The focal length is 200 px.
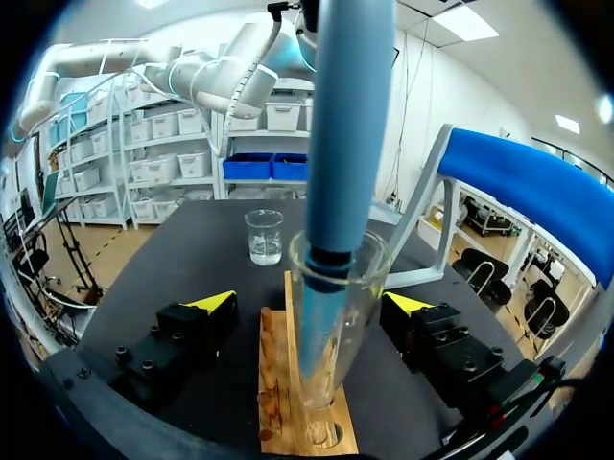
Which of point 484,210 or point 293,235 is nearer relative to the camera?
point 293,235

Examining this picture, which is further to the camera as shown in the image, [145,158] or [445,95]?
[445,95]

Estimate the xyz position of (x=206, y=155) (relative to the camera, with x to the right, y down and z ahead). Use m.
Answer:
(-0.972, -0.638, 1.632)

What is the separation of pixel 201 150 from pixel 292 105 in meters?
1.184

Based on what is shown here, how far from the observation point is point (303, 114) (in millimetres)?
1491

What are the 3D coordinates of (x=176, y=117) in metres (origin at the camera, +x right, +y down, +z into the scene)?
(-1.263, -0.999, 1.384)

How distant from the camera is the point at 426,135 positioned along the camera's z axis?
220.2 centimetres

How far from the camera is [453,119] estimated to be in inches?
83.29

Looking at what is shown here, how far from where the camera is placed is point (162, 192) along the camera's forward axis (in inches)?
70.62

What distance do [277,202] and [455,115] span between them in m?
3.079

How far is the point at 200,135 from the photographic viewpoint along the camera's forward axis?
1436mm

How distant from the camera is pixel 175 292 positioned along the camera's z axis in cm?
25.5

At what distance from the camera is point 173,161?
4.980 ft

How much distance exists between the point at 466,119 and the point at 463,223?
1685mm

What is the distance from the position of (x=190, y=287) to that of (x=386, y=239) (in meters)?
0.421

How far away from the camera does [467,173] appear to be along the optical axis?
0.572ft

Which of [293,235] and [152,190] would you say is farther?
[152,190]
